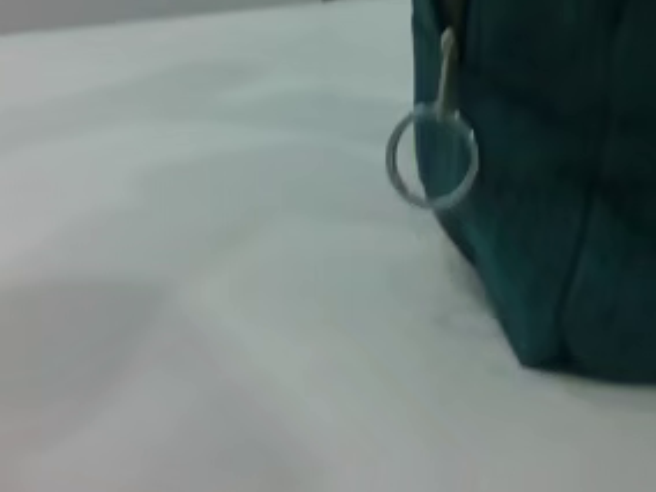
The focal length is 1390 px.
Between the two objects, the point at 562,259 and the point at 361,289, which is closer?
the point at 562,259

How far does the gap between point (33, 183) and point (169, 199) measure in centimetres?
6.4

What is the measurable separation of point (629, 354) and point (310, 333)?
0.105 meters

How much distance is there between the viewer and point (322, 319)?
456 mm

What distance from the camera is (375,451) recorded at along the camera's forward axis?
0.380 metres

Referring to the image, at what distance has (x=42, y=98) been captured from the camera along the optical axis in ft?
2.394

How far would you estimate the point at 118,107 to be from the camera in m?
0.706

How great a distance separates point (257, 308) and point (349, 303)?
30 millimetres

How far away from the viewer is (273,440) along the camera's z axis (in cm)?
39.0

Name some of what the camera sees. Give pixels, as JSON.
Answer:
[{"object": "zipper ring", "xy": [435, 158]}]

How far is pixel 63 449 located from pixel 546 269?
0.457ft

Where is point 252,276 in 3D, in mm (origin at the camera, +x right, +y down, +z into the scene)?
(-26, 10, 494)

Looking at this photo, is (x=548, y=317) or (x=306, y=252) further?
(x=306, y=252)

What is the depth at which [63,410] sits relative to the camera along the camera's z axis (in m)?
0.413

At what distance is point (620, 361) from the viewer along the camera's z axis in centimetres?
39.8

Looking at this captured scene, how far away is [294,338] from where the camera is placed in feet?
1.465

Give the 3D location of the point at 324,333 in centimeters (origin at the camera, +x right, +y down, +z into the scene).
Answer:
(-0.1, 2.8, 44.7)
